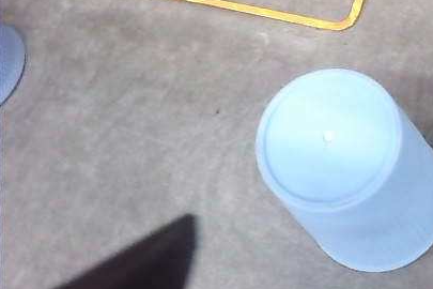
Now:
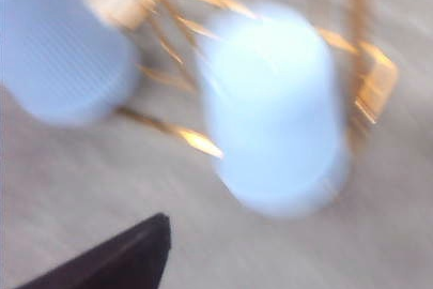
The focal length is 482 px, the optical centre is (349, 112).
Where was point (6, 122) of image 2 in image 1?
[32, 20]
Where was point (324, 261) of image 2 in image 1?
hidden
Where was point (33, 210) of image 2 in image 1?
[68, 92]
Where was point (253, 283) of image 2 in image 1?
hidden
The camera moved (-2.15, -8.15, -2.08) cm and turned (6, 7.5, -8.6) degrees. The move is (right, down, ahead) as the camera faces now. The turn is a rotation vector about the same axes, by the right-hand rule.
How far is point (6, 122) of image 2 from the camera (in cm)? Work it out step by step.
In image 1: (32, 20)
Lens distortion: small
With the camera's turn undone = (32, 20) rotated by (-6, -7.5, 8.6) degrees = (-43, 10)
Disparity in y = 10 - 122 = -112 px
Pixels from centre = 10 - 112 = -102 px
Depth = (focal length * move down - pixels from centre * move ahead) / disparity = (482 * (-8.15) - (-102) * (-2.08)) / (-112) = (-3928.3 - 212.16) / (-112) = -4140.46 / (-112) = 37.0 cm
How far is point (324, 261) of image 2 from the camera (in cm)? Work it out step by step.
In image 1: hidden, so can't triangulate
Depth ≈ 32.1 cm
